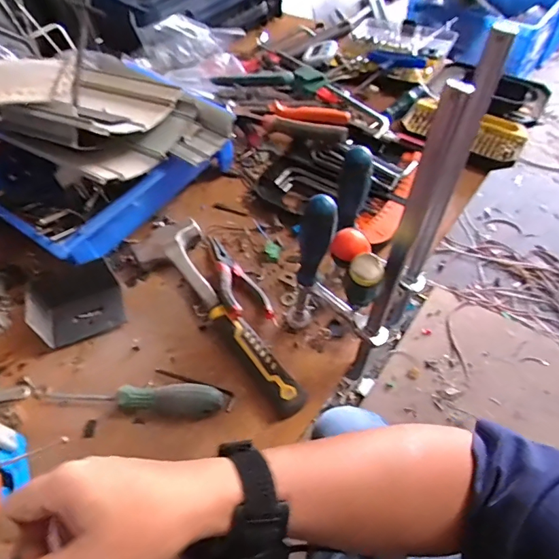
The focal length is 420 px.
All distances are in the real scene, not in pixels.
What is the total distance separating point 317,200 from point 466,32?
1.937 m

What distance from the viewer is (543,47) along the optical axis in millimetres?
1808

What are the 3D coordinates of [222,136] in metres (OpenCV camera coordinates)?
(-0.072, -0.179, 0.548)

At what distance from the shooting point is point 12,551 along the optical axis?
23.1 centimetres

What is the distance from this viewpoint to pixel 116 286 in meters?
0.543

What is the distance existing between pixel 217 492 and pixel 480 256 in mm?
1336

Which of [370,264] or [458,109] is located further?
[370,264]

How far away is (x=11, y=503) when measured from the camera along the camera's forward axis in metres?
0.227

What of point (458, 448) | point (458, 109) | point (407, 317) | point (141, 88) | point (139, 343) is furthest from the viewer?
point (407, 317)

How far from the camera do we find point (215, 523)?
230 mm

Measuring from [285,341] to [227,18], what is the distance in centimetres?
65.9

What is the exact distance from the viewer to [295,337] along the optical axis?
502 mm

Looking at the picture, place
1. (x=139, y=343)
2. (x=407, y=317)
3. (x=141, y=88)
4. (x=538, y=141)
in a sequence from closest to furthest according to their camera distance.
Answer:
(x=139, y=343), (x=141, y=88), (x=407, y=317), (x=538, y=141)

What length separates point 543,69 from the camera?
189.2 cm

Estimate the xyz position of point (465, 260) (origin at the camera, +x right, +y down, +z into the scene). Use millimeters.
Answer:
(593, -59, 1370)

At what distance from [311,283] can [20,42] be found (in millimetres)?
1082

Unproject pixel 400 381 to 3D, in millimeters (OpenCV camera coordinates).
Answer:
(330, 278, 1142)

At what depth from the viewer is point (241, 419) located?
444 mm

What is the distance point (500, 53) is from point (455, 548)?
1.061 feet

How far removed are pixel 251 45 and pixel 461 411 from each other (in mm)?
965

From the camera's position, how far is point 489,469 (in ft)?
0.884

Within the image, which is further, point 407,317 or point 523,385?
point 407,317

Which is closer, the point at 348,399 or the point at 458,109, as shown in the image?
the point at 458,109
